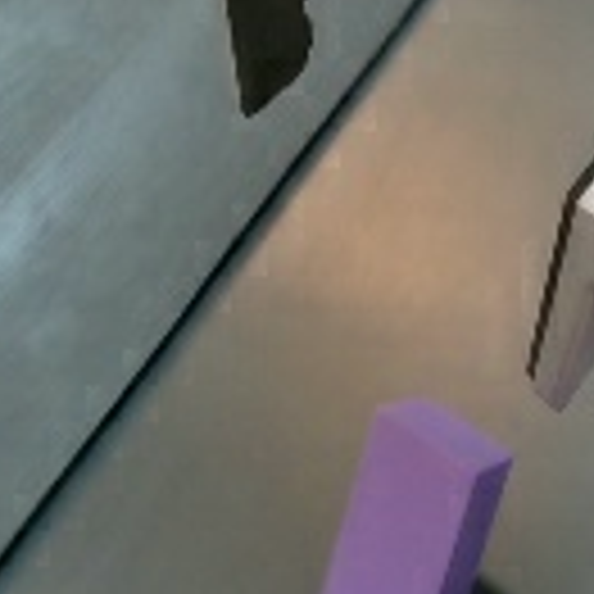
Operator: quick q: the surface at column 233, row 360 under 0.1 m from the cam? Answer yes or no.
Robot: no
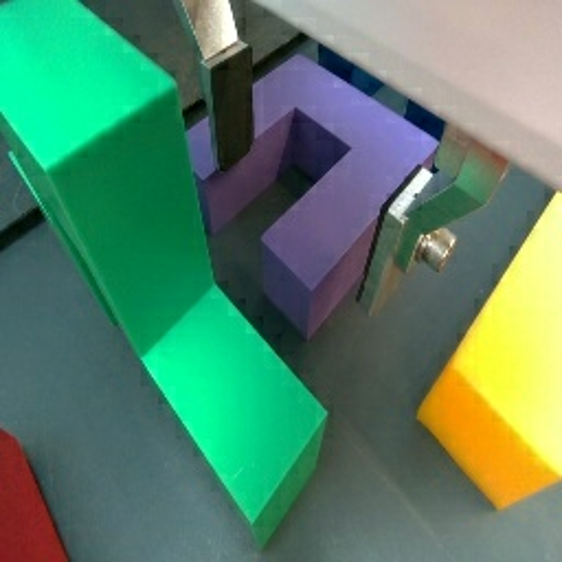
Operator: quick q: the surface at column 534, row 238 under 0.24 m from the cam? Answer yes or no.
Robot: yes
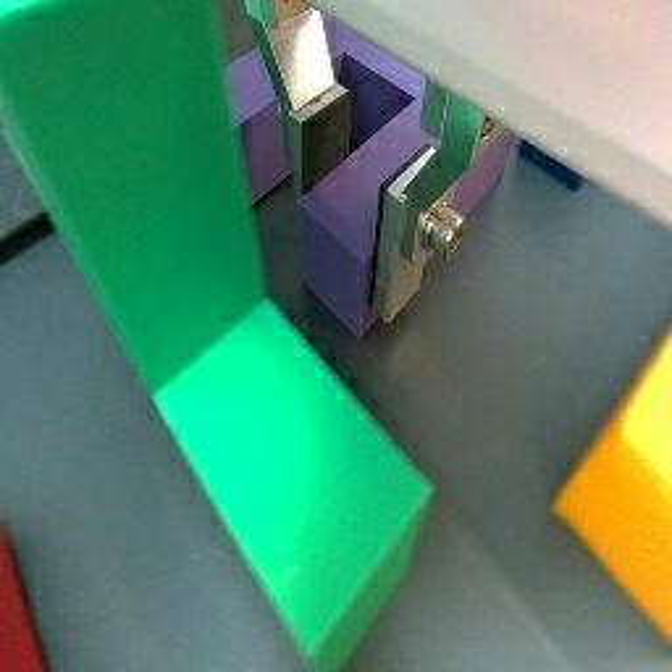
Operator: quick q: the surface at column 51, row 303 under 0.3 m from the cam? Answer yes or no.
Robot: yes
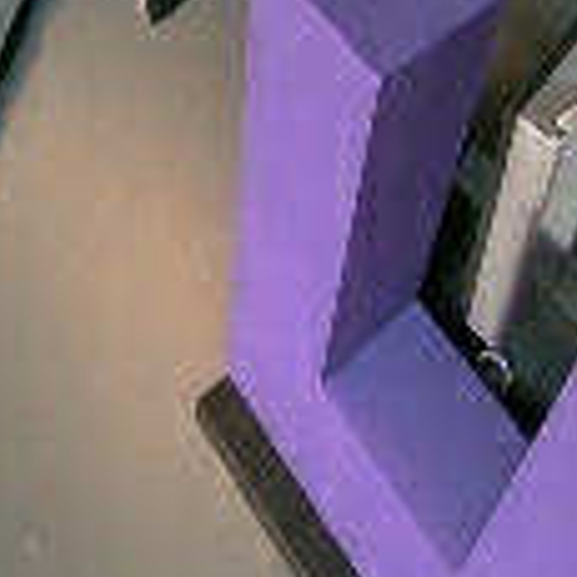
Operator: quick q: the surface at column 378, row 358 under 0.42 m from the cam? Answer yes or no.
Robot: yes
